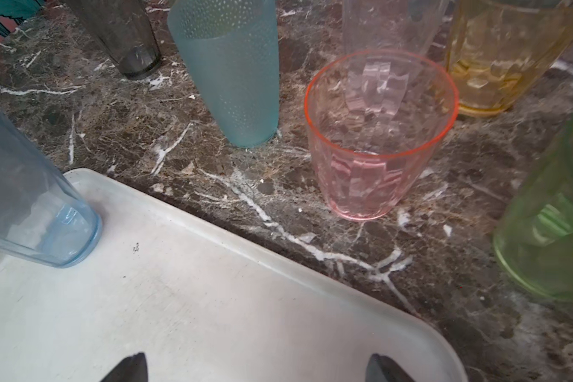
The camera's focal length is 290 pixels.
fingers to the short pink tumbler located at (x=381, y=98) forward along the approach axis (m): 0.154
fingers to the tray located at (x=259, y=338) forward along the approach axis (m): 0.080
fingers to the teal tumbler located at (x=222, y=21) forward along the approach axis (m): 0.216
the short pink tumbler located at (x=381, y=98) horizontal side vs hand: right
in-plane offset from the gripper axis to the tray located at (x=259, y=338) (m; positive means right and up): 0.006, -0.080
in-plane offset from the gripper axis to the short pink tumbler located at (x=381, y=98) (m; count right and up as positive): 0.094, 0.060
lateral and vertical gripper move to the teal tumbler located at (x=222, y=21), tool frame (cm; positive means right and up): -2.3, 10.9
